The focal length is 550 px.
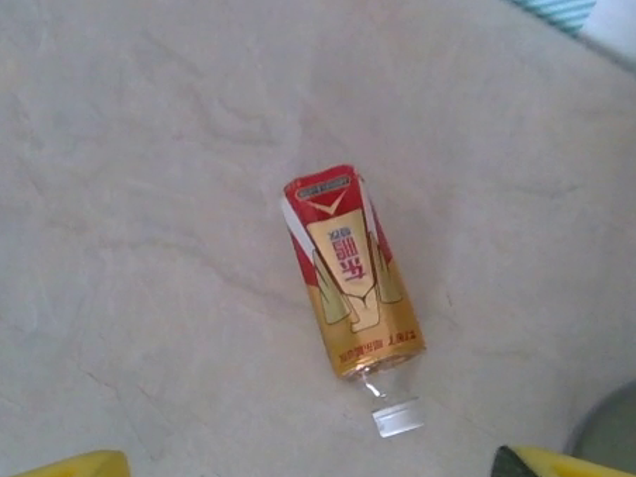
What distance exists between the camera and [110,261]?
0.438 metres

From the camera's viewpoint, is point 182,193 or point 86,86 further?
point 86,86

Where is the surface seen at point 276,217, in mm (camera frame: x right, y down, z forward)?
(-33, -16, 444)

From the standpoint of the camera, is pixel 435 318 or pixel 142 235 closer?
pixel 435 318

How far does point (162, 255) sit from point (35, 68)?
228 mm

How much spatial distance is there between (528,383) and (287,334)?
0.578 ft

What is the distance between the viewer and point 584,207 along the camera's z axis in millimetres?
434

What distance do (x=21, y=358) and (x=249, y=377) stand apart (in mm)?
178

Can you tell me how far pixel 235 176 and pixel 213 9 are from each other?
174 mm

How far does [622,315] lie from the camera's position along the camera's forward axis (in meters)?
0.404

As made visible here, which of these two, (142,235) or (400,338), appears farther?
(142,235)

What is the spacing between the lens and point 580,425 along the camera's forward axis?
0.377 m

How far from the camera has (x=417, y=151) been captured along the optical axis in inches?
18.04

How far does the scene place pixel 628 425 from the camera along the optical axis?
0.296 metres

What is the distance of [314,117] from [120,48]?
0.195m

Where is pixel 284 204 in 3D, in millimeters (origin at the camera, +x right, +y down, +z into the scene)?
(-23, -23, 385)

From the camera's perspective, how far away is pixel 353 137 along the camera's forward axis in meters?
0.466

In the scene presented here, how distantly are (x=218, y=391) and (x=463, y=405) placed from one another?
0.176 m

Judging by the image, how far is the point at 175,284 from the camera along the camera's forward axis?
1.405 feet

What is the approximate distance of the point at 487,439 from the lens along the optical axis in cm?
37.9

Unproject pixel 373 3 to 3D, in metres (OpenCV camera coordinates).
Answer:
(0.050, -0.212, 0.512)

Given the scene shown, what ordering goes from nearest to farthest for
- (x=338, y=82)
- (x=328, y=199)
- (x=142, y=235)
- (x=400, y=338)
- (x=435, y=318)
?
(x=400, y=338), (x=328, y=199), (x=435, y=318), (x=142, y=235), (x=338, y=82)

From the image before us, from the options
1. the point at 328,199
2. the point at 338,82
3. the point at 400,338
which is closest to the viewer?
the point at 400,338
